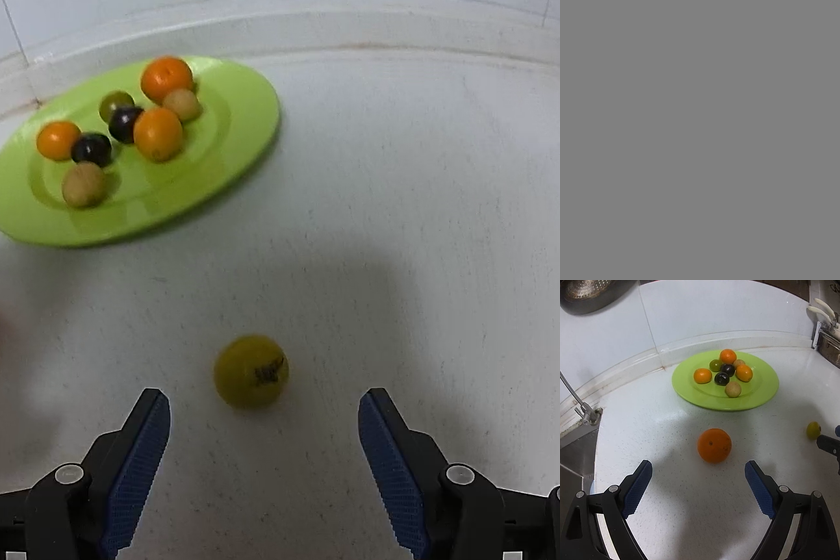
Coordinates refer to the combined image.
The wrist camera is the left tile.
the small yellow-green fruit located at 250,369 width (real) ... 28 millimeters.
